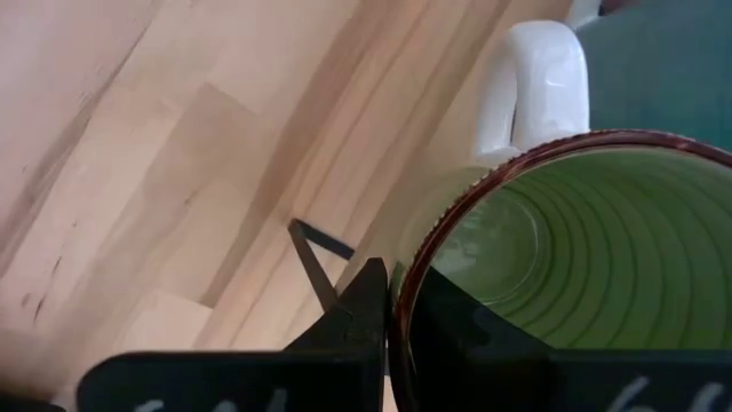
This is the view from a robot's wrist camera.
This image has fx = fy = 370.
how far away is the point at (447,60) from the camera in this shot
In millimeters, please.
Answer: 353
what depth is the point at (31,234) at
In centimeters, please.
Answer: 25.1
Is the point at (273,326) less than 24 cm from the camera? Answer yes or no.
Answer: no
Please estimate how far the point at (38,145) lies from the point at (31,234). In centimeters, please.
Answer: 6.1
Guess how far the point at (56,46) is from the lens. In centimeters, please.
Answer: 23.8
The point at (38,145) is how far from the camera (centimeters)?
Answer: 24.3
